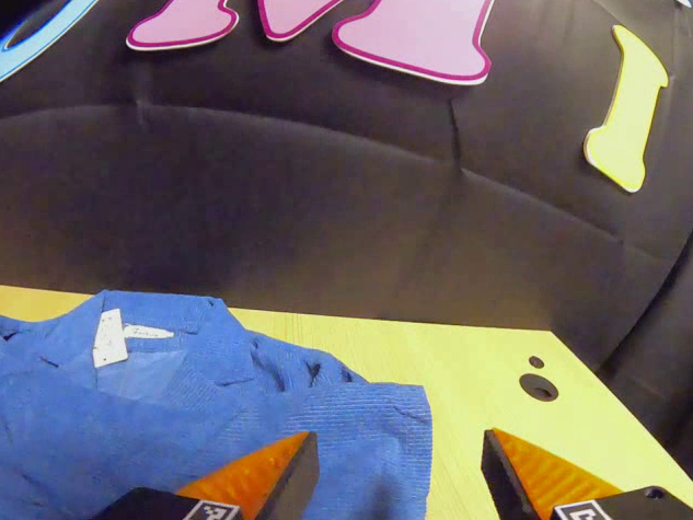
> If I'm looking through this camera, how far away is the spot at pixel (377, 185)? Answer in cm.
around 35.2 cm
> If I'm looking through this camera, how far away is the spot at pixel (519, 80)? Answer in cm.
around 31.2 cm
> If I'm looking through this camera, how far away is the spot at pixel (509, 441)? Answer in cm.
around 10.4 cm
